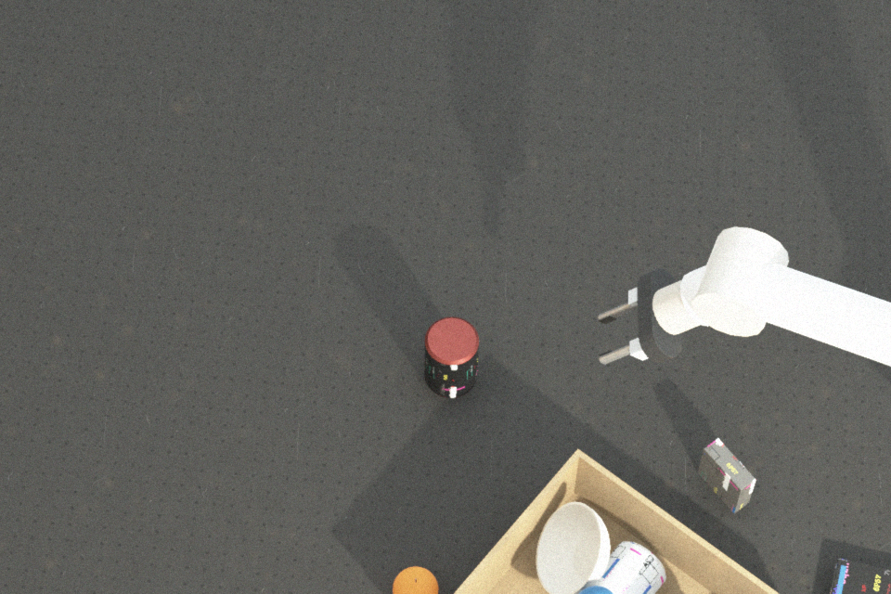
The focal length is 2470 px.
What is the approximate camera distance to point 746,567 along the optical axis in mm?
3326

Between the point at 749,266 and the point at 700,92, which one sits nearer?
the point at 749,266

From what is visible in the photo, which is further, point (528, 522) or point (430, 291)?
point (430, 291)

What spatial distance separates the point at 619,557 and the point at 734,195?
2.079 feet

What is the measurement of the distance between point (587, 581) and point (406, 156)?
0.760 metres

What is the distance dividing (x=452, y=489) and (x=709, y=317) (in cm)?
45.7

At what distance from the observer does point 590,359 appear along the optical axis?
3471 millimetres

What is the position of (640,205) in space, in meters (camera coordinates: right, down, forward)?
(0.284, -0.133, 3.592)

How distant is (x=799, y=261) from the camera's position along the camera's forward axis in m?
3.551

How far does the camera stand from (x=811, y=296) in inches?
121.31

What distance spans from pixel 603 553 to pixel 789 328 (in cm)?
38.0

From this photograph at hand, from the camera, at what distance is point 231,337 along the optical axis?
348.1 centimetres

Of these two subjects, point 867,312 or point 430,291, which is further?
point 430,291

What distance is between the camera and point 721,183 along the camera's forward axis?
142.18 inches

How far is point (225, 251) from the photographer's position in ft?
11.634

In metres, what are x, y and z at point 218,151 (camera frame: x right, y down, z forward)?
(-0.333, -0.213, 3.626)

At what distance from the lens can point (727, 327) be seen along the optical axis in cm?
316.4
